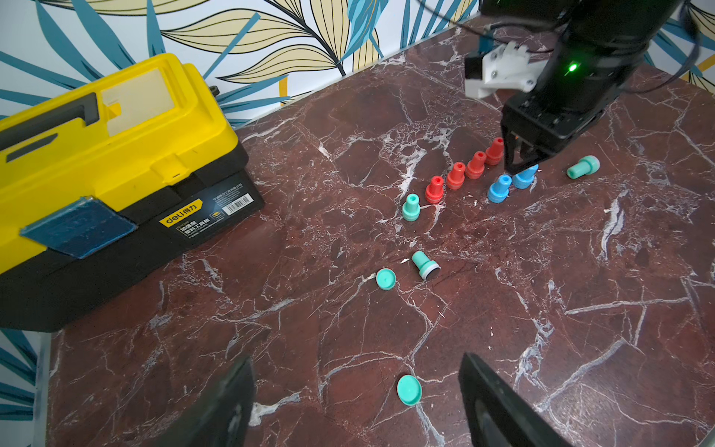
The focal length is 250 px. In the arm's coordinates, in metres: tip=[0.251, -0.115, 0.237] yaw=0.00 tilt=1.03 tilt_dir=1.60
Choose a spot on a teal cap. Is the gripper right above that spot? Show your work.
Teal cap: pixel (408, 384)
Spot straight below the gripper: (369, 382)
Offset right in the image ≈ 0.044 m
Offset up in the image ≈ -0.002 m
Image right, in the arm's axes = (cos(yaw), sin(yaw)) = (cos(0.00), sin(0.00)) = (1.000, 0.000)
Image up, in the arm's axes = (-sin(yaw), cos(yaw)) = (0.000, 1.000)
Move = offset right · image right + offset up · image up = 0.044 · (1.000, 0.000) + (-0.002) · (0.000, 1.000) = (0.044, -0.002) m
New position = tip + move = (0.251, -0.115) + (0.044, -0.002) = (0.295, -0.117) m
Distance to move = √(0.044² + (-0.002)²) = 0.044 m
Lined up (within 0.02 m)? 0.044 ≥ 0.02, so no
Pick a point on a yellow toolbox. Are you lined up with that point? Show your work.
Yellow toolbox: pixel (125, 180)
Spot straight below the gripper: (369, 382)
Offset right in the image ≈ -0.242 m
Offset up in the image ≈ 0.164 m
Image right, in the arm's axes = (cos(yaw), sin(yaw)) = (cos(0.00), sin(0.00)) = (1.000, 0.000)
Image up, in the arm's axes = (-sin(yaw), cos(yaw)) = (0.000, 1.000)
Move = offset right · image right + offset up · image up = -0.242 · (1.000, 0.000) + 0.164 · (0.000, 1.000) = (-0.242, 0.164) m
New position = tip + move = (0.251, -0.115) + (-0.242, 0.164) = (0.009, 0.049) m
Distance to move = √((-0.242)² + 0.164²) = 0.292 m
Lined up (within 0.02 m)? 0.292 ≥ 0.02, so no
